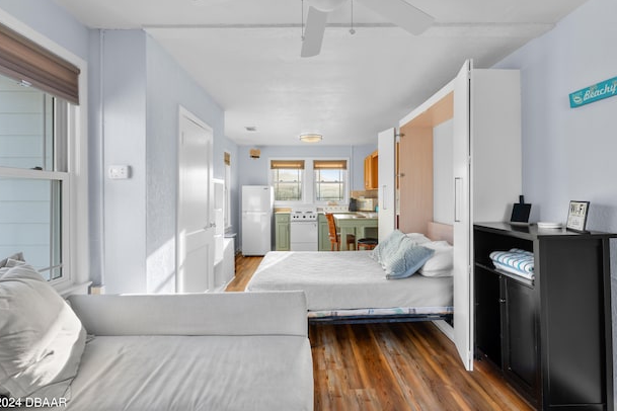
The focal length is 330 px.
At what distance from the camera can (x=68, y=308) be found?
1.62 m

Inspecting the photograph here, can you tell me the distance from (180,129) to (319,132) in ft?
10.8

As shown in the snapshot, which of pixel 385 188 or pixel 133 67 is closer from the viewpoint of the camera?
pixel 133 67

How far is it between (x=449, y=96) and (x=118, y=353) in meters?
3.04

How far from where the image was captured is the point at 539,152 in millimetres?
2386

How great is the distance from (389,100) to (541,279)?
113 inches

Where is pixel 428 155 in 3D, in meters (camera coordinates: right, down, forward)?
(1.49, -0.63, 4.12)

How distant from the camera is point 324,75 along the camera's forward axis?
10.7ft

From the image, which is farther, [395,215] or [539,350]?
[395,215]

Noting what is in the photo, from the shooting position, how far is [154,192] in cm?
253

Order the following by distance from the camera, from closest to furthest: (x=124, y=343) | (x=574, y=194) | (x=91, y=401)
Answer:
(x=91, y=401) < (x=124, y=343) < (x=574, y=194)

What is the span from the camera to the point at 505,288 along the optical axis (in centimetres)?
216

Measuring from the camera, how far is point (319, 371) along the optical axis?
93.7 inches

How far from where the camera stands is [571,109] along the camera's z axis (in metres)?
2.13

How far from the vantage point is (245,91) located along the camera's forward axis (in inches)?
146

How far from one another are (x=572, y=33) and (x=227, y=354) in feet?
9.37

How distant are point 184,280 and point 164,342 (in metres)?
1.33

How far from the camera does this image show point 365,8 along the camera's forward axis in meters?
2.11

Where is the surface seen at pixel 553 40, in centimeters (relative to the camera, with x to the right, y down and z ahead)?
(170, -114, 229)

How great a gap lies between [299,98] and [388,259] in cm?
217

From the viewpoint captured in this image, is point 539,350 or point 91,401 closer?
point 91,401

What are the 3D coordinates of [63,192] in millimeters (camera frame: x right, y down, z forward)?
(-1650, -85, 2226)

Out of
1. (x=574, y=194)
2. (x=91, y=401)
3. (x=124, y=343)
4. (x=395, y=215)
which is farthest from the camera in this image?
(x=395, y=215)
